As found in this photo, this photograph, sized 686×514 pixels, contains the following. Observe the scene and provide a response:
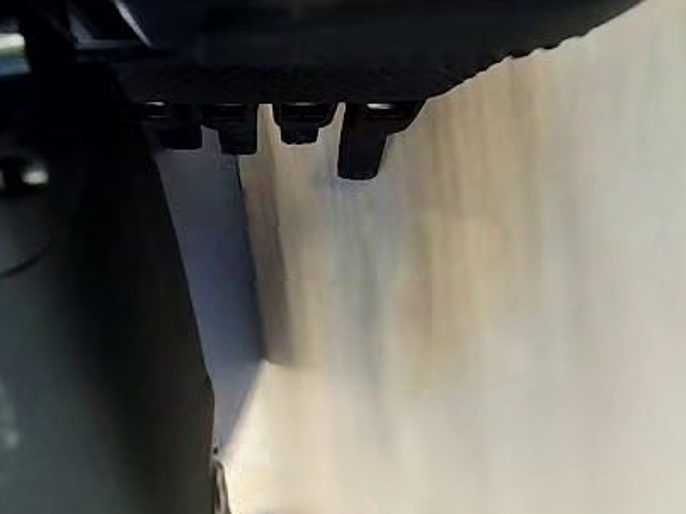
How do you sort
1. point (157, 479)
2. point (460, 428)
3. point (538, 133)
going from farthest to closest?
1. point (460, 428)
2. point (538, 133)
3. point (157, 479)

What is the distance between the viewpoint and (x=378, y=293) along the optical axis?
14.4cm

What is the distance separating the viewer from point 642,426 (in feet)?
0.373

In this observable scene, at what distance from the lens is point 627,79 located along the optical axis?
0.103m

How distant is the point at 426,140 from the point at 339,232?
0.036m

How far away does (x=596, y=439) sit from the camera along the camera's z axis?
119mm

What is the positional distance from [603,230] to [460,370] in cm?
4.7

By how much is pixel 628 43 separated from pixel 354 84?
0.209ft

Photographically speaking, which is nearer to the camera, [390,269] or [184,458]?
[184,458]

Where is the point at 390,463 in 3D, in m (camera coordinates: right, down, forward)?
(0.013, 0.060, 0.153)

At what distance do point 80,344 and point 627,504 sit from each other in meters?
0.121

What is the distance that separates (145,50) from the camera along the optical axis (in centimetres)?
5.2

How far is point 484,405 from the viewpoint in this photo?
0.132 meters

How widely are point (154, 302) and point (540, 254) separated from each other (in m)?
0.089

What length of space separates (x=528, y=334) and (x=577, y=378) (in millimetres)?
13

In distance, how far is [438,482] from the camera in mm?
144

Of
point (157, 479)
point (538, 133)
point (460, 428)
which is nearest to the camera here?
point (157, 479)

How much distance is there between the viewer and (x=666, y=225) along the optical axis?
10.5 cm

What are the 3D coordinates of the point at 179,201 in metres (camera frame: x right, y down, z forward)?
(-0.044, -0.015, 0.135)

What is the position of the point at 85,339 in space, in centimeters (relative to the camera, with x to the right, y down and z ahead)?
(-2.5, 0.8, 4.6)

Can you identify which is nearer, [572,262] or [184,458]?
[184,458]

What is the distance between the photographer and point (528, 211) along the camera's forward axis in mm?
118

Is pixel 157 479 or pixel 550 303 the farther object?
pixel 550 303
